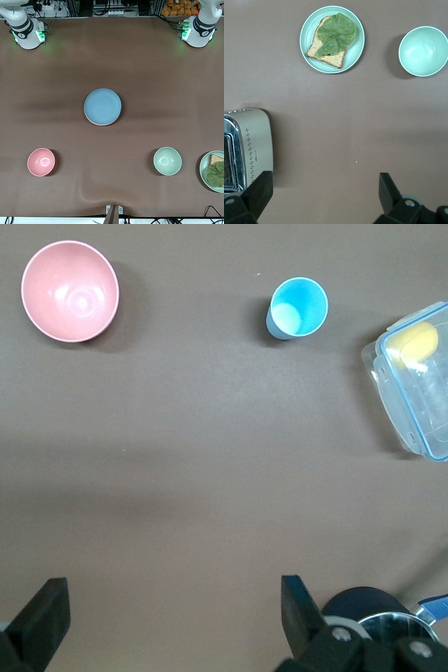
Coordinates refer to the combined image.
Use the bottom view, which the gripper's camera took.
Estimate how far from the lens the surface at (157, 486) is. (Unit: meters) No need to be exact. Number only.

0.57

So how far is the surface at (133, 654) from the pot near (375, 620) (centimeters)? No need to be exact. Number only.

40

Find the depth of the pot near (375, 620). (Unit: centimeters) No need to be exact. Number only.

56

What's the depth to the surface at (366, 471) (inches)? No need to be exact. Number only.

24

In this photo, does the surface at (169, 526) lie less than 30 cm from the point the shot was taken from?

no

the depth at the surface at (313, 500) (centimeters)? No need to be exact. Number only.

60

